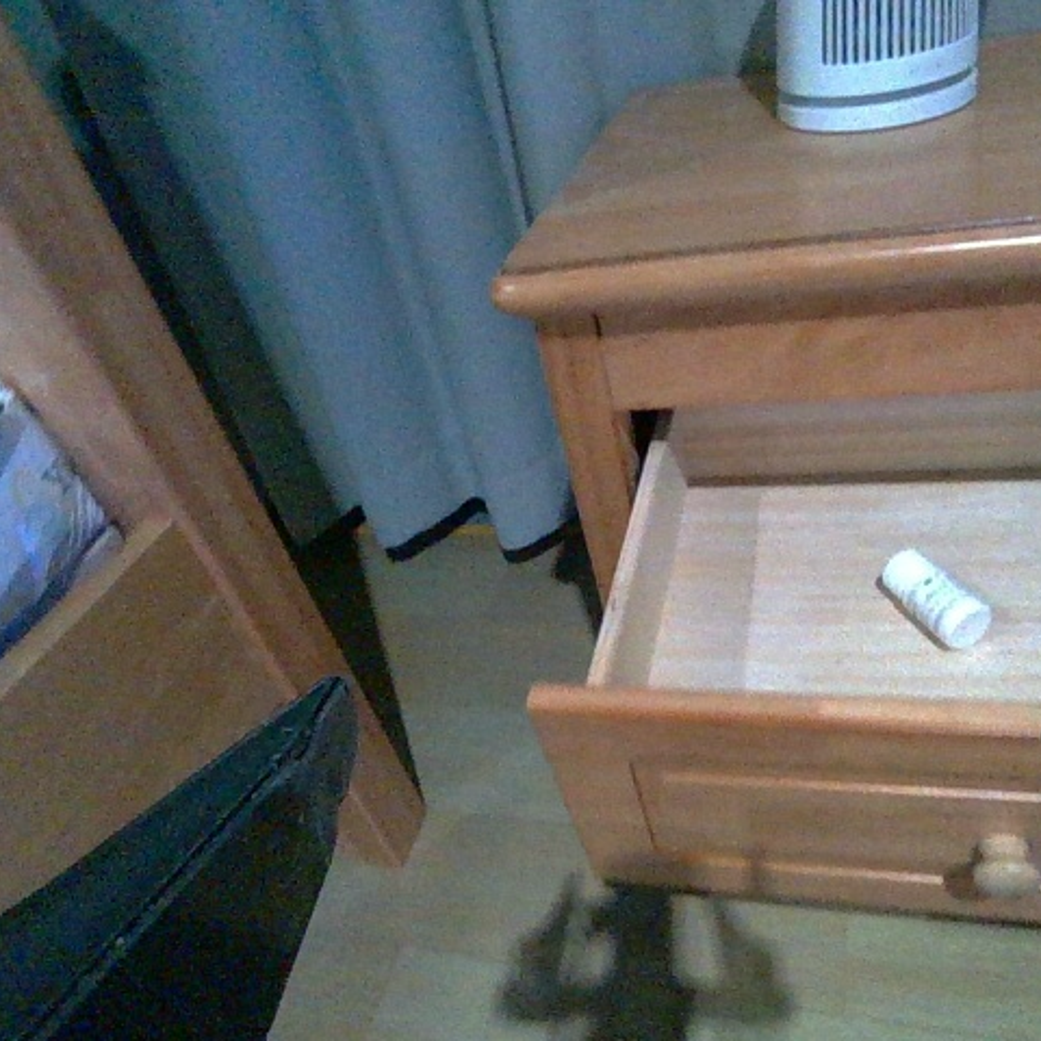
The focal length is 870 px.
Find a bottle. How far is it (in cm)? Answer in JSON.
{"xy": [927, 590], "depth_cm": 45.2}
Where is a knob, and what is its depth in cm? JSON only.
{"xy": [1003, 872], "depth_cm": 32.6}
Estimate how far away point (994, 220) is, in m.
0.381
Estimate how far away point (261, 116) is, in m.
0.708
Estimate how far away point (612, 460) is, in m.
0.500
